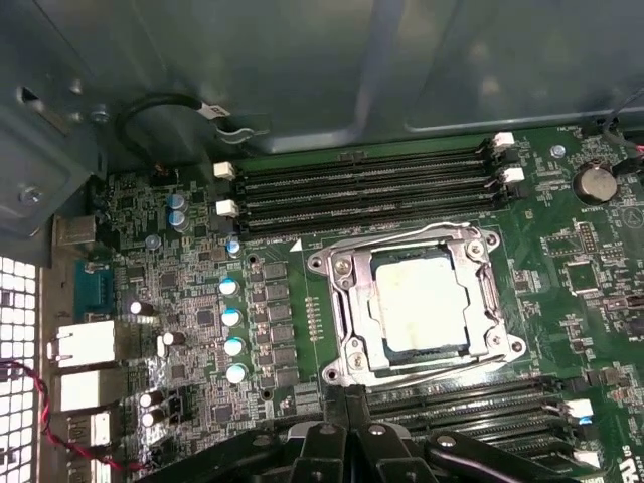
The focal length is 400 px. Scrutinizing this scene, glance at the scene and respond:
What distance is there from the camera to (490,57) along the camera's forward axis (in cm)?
16.9

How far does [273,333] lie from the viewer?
0.192 metres

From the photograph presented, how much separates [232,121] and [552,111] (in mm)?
175

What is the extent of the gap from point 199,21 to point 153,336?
0.142 m

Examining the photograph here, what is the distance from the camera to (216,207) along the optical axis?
19.4 centimetres

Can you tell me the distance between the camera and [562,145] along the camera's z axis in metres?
0.231

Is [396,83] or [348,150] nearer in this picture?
[396,83]

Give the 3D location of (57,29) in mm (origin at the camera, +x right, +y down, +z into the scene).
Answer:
(-81, -67, 121)

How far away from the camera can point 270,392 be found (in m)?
0.192

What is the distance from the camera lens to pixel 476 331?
19.6 centimetres

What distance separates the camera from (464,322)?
19.7 centimetres

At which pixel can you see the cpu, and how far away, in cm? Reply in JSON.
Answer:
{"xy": [421, 304], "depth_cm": 19.7}

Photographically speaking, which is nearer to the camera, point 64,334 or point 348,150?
point 64,334

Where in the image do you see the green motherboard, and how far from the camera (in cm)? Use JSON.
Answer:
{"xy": [564, 252], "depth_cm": 21.5}

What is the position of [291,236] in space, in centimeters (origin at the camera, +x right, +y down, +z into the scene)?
(-1.6, -0.5, 21.1)

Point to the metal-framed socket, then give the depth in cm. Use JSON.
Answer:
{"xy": [343, 302], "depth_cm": 19.9}

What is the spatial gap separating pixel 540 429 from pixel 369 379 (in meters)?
0.084

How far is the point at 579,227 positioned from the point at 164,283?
0.225 m

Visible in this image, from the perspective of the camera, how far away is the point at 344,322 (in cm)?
19.8

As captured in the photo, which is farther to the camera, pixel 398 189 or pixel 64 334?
pixel 398 189
